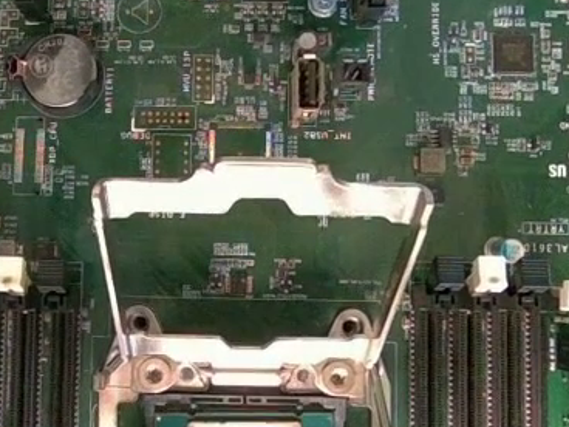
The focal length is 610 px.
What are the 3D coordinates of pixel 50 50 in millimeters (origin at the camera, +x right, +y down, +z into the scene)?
(-62, -43, 157)

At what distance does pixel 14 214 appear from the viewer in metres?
0.16

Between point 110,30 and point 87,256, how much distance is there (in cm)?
6.2

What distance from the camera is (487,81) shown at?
0.573 feet

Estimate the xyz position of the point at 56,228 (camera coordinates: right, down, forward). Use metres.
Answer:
(-0.061, 0.004, 0.157)

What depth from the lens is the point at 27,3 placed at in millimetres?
153

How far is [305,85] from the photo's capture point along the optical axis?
0.16 metres

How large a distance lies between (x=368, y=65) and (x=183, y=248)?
69mm

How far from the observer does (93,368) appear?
153 millimetres

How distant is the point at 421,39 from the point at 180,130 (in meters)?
0.07

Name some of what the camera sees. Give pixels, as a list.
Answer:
- cpu cover (258, 184)

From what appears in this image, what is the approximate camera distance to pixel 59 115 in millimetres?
160

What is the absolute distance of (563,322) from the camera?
155 millimetres

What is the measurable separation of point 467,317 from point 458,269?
19mm

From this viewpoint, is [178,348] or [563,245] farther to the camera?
[563,245]

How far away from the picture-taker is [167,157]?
16.3 cm
